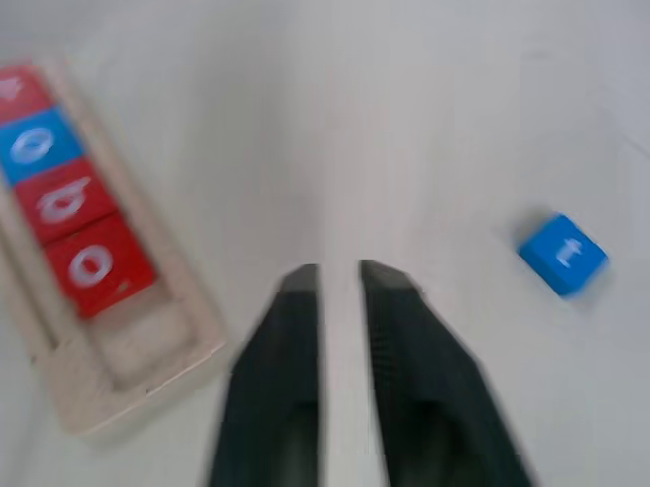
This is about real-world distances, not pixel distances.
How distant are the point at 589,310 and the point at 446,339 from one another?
15.8 cm

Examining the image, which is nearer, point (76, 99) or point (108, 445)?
point (108, 445)

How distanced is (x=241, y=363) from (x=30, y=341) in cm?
12.8

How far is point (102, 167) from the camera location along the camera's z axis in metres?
0.182

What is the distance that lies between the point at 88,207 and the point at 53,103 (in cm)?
6.5

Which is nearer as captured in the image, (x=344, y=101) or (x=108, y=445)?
(x=108, y=445)

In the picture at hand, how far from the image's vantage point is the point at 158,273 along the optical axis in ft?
0.541

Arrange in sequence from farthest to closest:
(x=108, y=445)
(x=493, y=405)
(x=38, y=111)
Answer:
1. (x=38, y=111)
2. (x=108, y=445)
3. (x=493, y=405)

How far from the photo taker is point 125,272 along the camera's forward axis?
0.531 ft

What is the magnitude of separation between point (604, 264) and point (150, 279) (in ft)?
0.675

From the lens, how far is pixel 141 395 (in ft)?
0.480

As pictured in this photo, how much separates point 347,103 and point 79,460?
20.1 centimetres

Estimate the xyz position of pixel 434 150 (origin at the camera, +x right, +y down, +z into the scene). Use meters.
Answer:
(0.062, -0.050, 0.216)

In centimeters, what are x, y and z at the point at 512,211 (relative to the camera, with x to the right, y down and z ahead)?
(9.8, -1.6, 20.4)

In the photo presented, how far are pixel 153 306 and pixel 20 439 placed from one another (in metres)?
0.061

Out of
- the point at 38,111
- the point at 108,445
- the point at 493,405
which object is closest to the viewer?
the point at 493,405

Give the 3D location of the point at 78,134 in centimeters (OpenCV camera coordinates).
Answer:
(-11.4, -5.1, 18.8)

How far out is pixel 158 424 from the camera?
0.143m

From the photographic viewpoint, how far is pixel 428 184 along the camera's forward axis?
206 millimetres

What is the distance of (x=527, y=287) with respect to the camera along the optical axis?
187 millimetres

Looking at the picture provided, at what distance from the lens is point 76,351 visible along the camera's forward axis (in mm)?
150

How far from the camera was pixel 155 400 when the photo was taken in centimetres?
14.6
